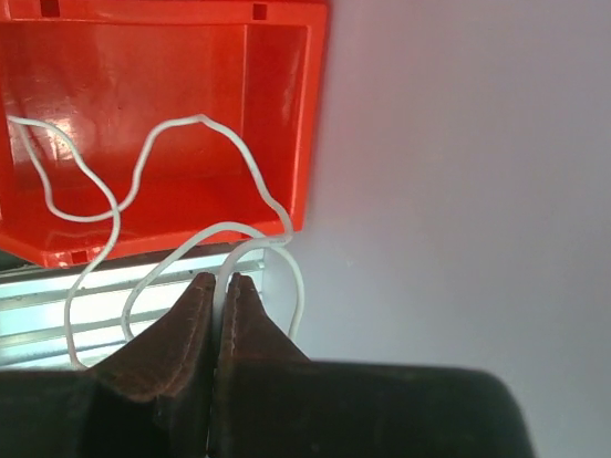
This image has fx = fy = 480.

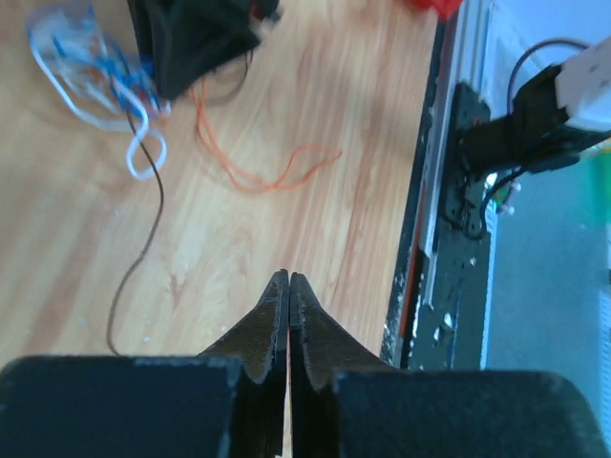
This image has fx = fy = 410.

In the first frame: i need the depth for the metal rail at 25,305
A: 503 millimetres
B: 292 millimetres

B: 292 millimetres

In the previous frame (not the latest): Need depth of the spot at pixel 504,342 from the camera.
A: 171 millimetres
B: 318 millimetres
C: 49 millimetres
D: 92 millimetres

A: 171 millimetres

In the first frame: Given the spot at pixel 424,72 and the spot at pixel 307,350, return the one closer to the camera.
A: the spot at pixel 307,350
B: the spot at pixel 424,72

B: the spot at pixel 424,72

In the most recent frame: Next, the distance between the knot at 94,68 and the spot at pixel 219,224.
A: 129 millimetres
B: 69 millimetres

A: 129 millimetres

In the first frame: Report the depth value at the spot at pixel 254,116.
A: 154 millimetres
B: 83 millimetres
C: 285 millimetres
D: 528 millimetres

C: 285 millimetres

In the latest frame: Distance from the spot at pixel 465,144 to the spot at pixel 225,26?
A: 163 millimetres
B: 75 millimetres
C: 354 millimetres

C: 354 millimetres

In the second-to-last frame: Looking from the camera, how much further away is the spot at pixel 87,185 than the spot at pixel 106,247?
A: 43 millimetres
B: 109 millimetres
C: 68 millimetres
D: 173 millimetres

A: 43 millimetres

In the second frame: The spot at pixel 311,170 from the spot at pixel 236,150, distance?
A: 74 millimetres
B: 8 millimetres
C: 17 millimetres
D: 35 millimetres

A: 74 millimetres

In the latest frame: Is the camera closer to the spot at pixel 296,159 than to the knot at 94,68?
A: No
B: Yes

A: No

